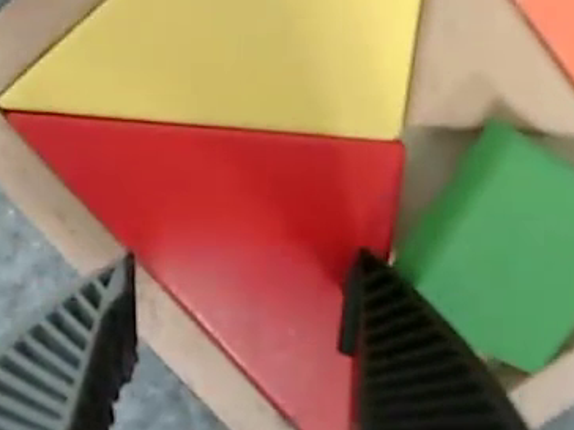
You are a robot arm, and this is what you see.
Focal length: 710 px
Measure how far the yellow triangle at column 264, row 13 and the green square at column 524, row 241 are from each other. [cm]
Roughly 5.8 centimetres in a straight line.
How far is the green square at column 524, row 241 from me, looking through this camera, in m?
About 0.125 metres from the camera.
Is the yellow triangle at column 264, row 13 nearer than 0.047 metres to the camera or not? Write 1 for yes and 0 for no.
0
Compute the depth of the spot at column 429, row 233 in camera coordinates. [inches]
5.0 inches from the camera.
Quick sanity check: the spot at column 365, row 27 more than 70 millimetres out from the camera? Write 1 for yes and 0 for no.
1
